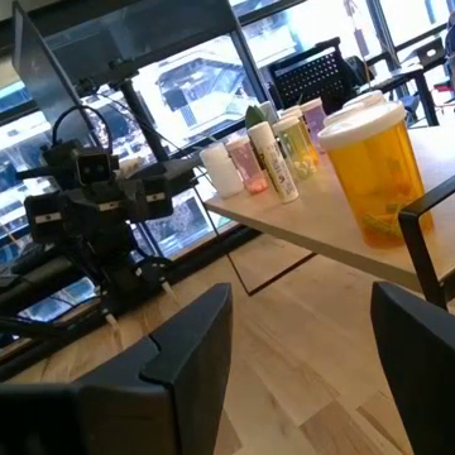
Estimate the straight-line distance from the gripper tips to the pink bottle near x=240, y=149. A rough figure will do.

353 millimetres

How far is the white cap near x=376, y=119 displaced sideways from the gripper fingers? A rough figure will do.

right by 39 millimetres

vertical gripper-frame offset to the white cap near x=376, y=119? A rough figure will do.

up by 36 millimetres

Project the fingertip-to-white cap near x=376, y=119 vector onto the approach axis: how long is it? A rough figure will do.

101 millimetres

